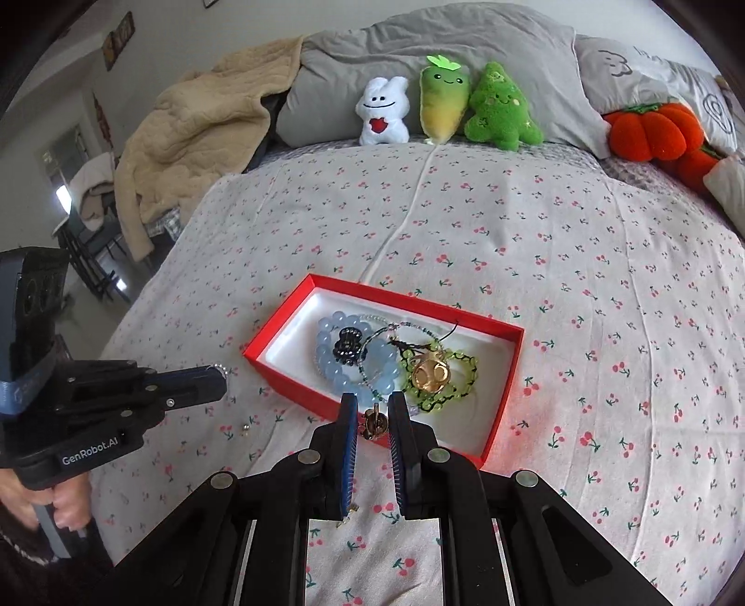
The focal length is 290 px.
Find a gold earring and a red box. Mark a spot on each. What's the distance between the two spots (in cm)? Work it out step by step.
Gold earring: pixel (375, 422), depth: about 12.3 cm
Red box: pixel (472, 419), depth: about 15.8 cm
Gap across the image: about 6.0 cm
Depth gap = 15.8 - 12.3 = 3.5 cm
Distance = sqrt(gap across the image^2 + depth gap^2) = sqrt(6.0^2 + 3.5^2) = 6.9 cm
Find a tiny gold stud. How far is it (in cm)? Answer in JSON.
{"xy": [245, 428], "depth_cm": 21.6}
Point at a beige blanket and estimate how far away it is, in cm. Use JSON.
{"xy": [195, 125], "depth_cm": 59.6}
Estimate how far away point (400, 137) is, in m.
0.514
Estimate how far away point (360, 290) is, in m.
0.224
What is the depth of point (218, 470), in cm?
19.3
